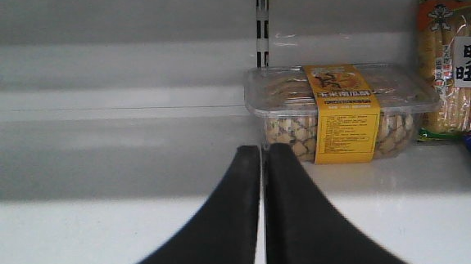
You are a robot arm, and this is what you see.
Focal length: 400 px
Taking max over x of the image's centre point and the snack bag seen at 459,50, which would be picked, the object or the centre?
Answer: The object
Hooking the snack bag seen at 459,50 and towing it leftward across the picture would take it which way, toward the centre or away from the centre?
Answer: Toward the centre
